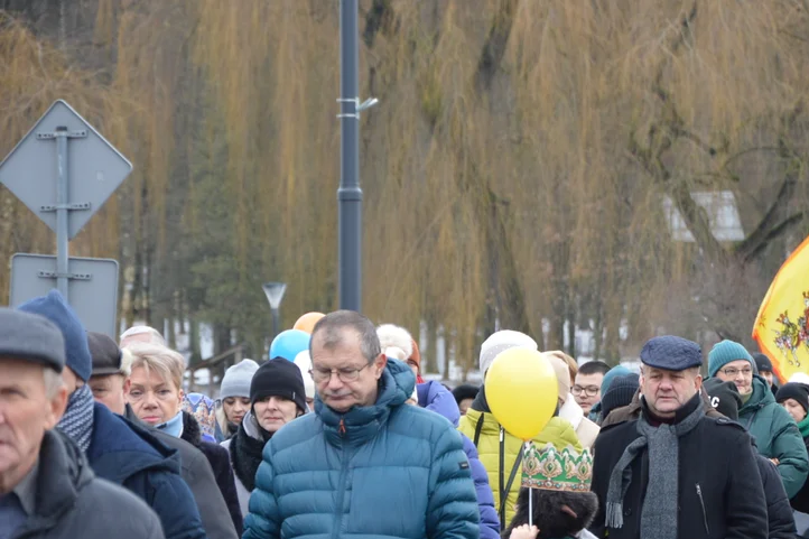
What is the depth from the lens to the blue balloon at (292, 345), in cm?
1520.2
